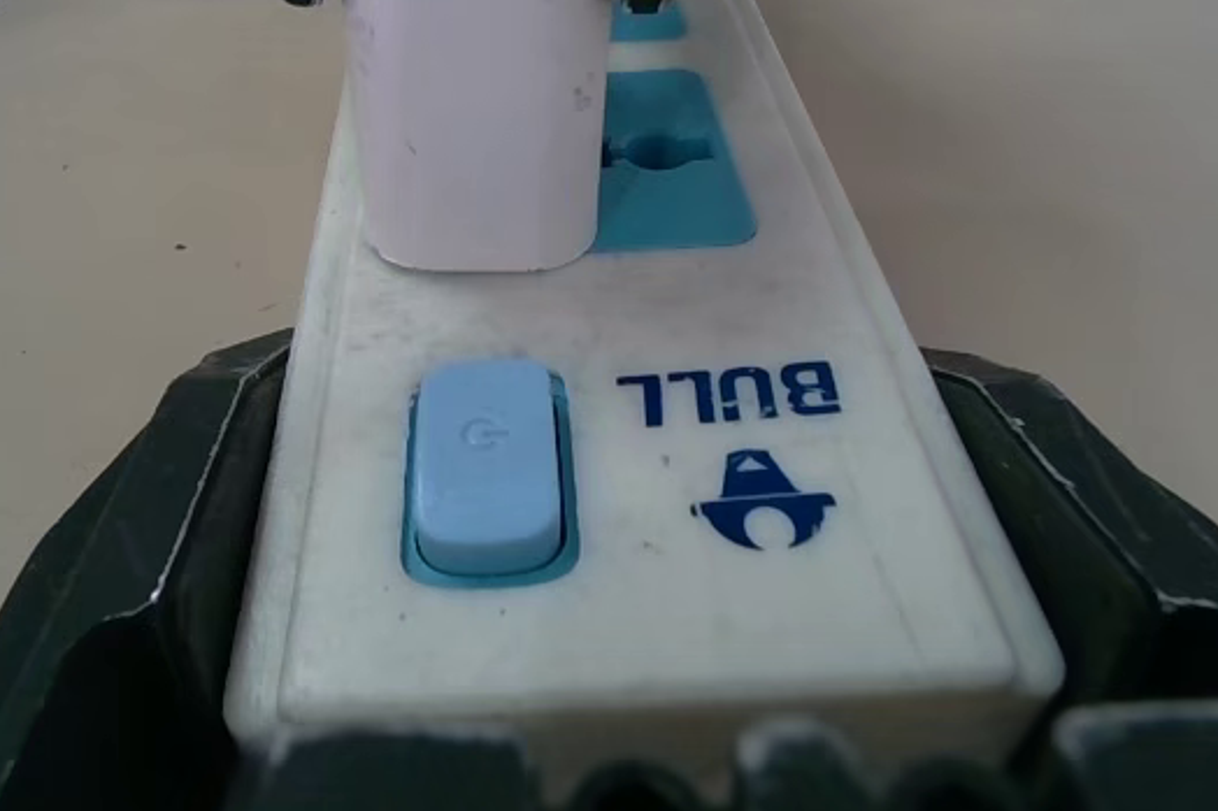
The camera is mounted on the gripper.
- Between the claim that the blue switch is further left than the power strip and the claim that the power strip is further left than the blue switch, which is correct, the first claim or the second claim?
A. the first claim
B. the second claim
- A
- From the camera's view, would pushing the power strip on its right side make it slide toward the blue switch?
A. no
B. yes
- B
